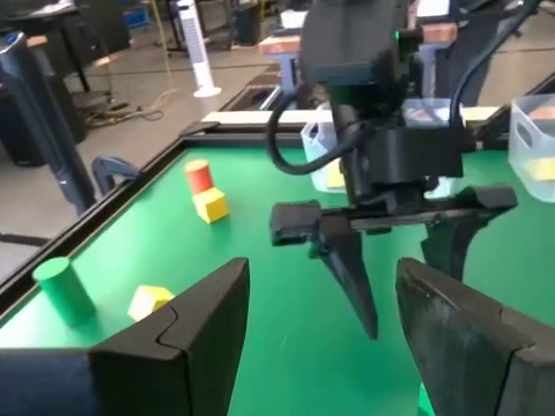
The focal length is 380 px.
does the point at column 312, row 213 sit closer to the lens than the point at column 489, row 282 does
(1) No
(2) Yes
2
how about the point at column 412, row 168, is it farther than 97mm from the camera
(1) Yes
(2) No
1
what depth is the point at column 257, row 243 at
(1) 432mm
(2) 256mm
1
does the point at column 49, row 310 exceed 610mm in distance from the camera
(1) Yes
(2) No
2
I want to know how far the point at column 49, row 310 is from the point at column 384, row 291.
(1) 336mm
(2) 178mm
1
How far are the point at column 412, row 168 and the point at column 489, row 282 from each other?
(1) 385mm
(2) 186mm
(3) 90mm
2
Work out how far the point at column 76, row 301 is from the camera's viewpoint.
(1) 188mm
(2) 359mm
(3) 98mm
2
